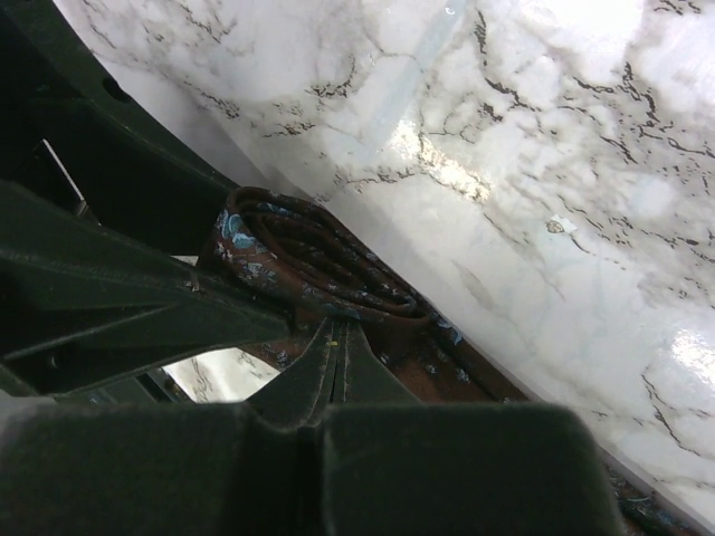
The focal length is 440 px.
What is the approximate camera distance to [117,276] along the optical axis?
0.113 metres

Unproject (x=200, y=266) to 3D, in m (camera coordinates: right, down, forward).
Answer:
(-0.053, -0.001, 0.144)

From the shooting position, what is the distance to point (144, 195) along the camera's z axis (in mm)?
150

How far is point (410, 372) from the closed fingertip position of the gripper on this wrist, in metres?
0.029

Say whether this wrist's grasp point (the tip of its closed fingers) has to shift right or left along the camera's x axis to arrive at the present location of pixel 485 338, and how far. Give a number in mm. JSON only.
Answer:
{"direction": "right", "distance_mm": 49}

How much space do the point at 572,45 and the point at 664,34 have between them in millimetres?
19

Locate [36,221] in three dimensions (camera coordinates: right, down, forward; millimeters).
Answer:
(-77, -12, 103)

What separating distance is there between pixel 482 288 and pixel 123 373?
118mm

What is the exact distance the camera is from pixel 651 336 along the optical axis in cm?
12.2

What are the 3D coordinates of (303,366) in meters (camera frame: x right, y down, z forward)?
(-0.013, 0.022, 0.100)

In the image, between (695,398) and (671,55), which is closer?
(671,55)

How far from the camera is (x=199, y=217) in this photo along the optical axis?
0.157 meters

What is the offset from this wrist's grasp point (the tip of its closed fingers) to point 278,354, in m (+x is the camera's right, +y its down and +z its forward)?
(-0.023, 0.010, 0.008)

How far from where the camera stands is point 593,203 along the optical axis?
4.66 inches

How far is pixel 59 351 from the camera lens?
137mm

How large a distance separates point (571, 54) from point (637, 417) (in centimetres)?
10.6

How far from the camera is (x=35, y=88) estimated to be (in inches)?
4.90

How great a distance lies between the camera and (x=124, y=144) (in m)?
0.136

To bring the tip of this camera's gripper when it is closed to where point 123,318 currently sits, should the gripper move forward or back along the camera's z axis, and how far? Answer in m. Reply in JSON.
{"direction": "back", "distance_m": 0.023}

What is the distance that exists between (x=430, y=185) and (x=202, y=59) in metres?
0.105

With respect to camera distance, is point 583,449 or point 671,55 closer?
point 583,449

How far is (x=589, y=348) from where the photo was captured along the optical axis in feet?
0.434

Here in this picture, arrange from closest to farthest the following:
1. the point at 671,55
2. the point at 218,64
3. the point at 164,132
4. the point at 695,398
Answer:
the point at 671,55
the point at 695,398
the point at 164,132
the point at 218,64

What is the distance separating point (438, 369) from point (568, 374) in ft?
0.135

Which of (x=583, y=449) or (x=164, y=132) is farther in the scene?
(x=164, y=132)

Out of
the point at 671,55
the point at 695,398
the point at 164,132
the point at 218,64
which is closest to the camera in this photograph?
the point at 671,55

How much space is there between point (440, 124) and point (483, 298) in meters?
0.057
